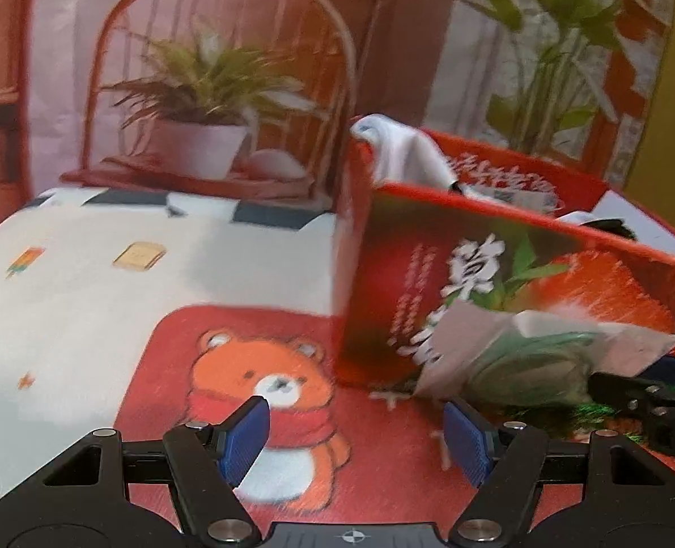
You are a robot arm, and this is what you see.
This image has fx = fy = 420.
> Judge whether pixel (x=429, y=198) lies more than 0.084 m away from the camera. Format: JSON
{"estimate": true}
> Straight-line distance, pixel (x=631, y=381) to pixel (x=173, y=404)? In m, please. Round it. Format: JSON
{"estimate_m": 0.25}
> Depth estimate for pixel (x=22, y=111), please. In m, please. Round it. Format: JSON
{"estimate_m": 0.52}
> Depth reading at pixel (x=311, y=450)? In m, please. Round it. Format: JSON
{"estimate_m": 0.20}
